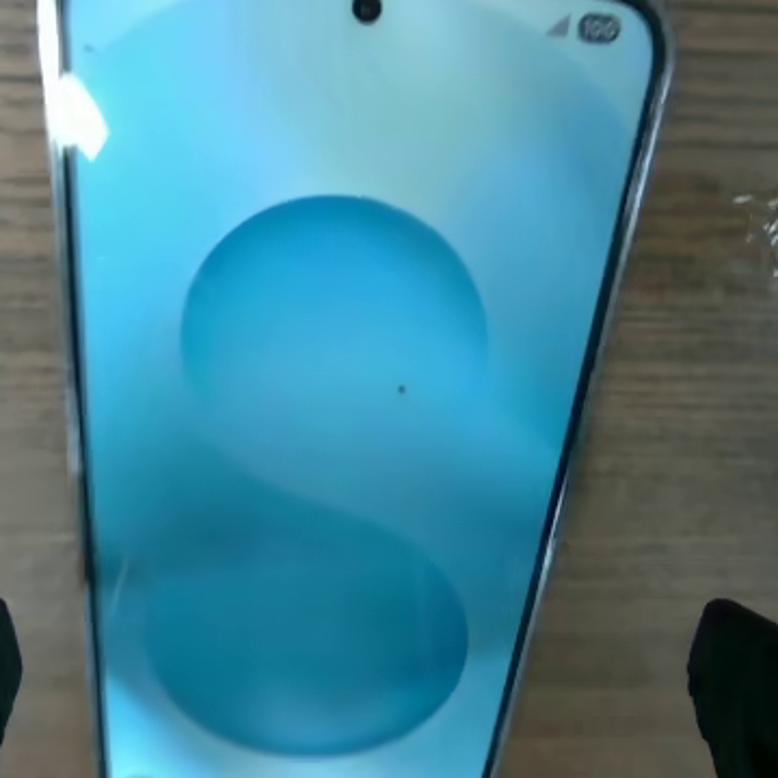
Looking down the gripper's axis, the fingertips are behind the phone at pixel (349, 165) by 18 mm.
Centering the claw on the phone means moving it 1 mm left and 59 mm up.
